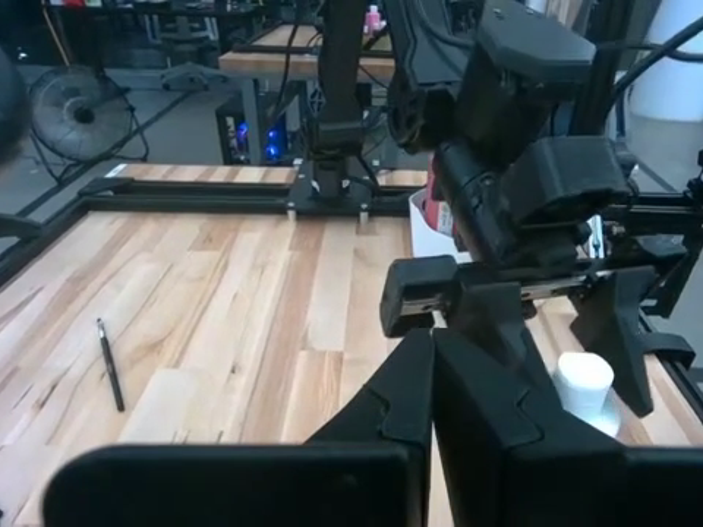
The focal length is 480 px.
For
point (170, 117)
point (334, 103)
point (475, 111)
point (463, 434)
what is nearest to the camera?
point (463, 434)

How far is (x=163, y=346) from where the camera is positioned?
49.3 cm

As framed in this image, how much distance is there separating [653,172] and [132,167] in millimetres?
3278

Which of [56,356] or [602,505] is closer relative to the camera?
[602,505]

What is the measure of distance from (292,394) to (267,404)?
0.076ft

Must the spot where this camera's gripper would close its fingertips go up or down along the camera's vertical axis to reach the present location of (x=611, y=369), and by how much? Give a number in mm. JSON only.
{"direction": "down", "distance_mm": 39}

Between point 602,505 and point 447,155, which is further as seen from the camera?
point 447,155

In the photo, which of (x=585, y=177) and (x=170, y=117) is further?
(x=170, y=117)

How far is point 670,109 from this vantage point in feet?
12.231

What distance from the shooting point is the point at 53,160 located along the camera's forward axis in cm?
316.8

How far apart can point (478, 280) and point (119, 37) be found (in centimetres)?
490.2

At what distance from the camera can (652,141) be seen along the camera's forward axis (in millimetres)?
3560

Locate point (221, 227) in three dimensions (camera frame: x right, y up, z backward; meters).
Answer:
(-0.184, 0.051, -0.703)

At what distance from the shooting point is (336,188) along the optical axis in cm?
71.1

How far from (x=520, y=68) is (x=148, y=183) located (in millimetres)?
694

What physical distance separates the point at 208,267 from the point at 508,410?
1.920 ft

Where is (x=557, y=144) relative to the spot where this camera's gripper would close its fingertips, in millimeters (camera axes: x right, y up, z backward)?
(78, 77, -110)

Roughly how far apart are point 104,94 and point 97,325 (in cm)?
319.2

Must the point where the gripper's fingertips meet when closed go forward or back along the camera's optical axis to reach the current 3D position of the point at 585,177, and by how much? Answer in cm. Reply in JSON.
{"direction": "forward", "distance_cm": 11.0}

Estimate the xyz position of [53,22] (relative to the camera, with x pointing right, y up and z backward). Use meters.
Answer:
(-2.267, 1.843, -3.841)

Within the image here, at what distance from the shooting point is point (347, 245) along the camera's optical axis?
25.91 inches

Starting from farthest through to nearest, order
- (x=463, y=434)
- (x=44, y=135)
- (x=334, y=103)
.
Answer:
(x=44, y=135), (x=334, y=103), (x=463, y=434)

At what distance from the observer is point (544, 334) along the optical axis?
0.492 metres

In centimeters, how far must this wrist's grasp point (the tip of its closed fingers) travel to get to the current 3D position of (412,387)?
3.6

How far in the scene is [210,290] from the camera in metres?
0.571

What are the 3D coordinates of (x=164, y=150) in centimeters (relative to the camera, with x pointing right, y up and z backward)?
(-125.9, 77.1, -335.1)

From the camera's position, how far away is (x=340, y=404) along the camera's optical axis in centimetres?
42.1
